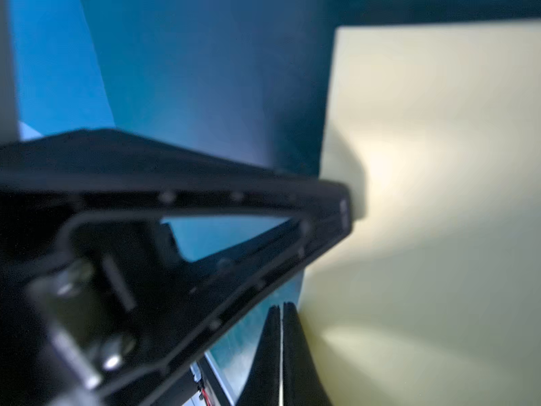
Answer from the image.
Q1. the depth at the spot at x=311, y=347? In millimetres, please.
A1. 97 millimetres

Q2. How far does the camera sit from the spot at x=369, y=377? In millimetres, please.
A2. 82 millimetres

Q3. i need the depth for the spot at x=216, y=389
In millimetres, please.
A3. 318 millimetres

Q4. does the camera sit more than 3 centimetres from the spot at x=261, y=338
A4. yes

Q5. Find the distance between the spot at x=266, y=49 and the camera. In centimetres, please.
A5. 8.0 centimetres

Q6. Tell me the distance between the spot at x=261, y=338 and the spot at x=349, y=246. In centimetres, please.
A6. 4.0 centimetres

